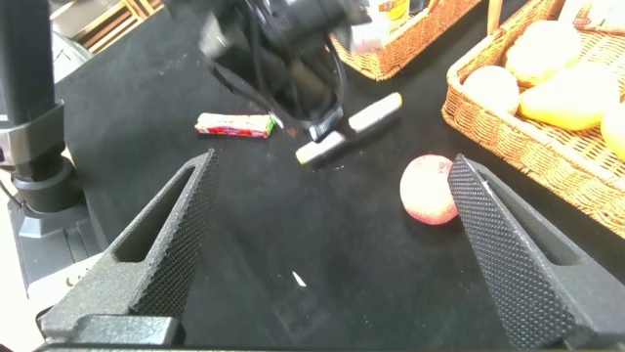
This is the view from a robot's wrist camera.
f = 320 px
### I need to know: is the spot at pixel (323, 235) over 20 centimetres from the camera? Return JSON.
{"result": true}

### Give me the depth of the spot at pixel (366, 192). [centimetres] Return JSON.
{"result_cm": 39.8}

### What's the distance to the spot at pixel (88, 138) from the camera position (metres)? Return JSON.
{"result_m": 0.580}

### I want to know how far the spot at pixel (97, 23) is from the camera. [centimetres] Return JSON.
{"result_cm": 204.6}

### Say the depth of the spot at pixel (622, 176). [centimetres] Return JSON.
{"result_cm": 33.1}

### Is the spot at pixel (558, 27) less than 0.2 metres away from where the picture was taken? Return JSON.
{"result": false}

